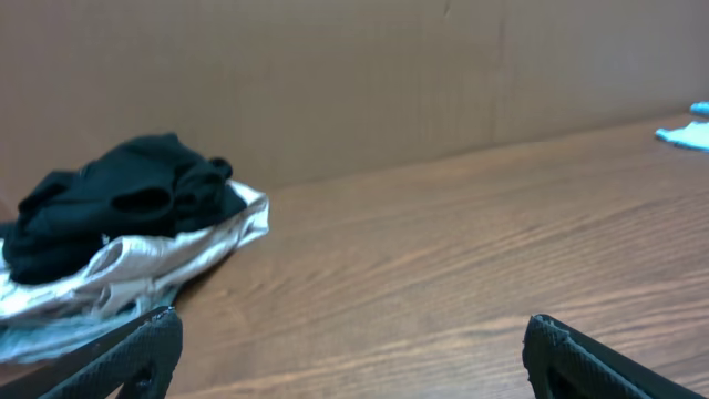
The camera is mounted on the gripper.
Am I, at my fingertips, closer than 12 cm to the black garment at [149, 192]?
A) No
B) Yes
A) No

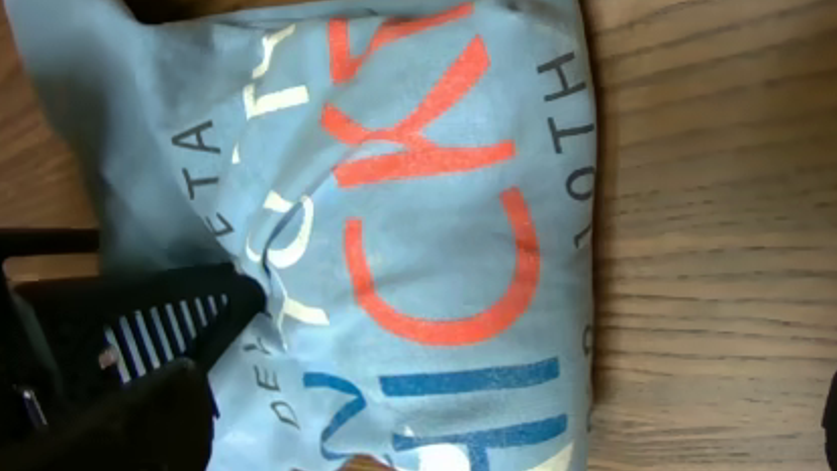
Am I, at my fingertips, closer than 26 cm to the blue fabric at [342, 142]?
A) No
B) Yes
B) Yes

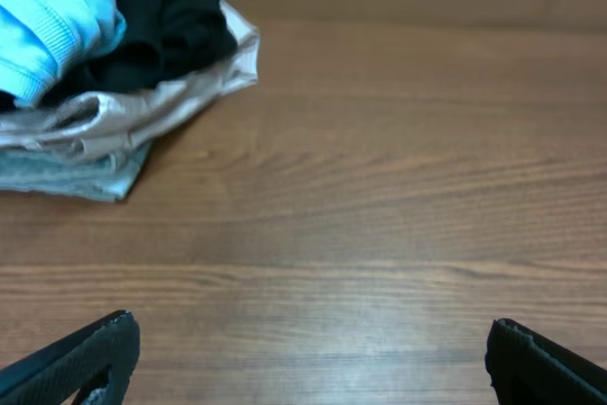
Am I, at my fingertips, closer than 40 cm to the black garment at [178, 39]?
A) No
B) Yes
B) Yes

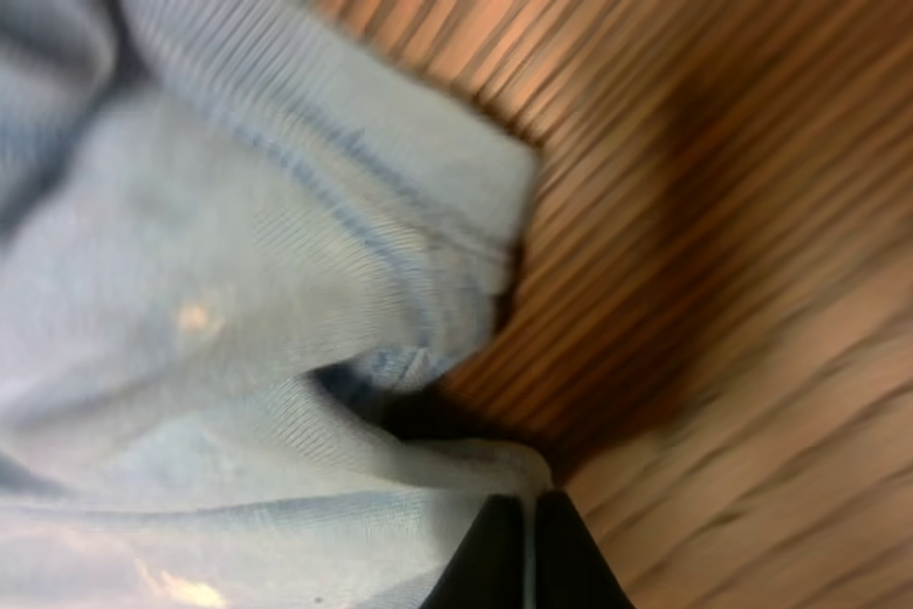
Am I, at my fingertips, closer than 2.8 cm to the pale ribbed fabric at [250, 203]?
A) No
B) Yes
A) No

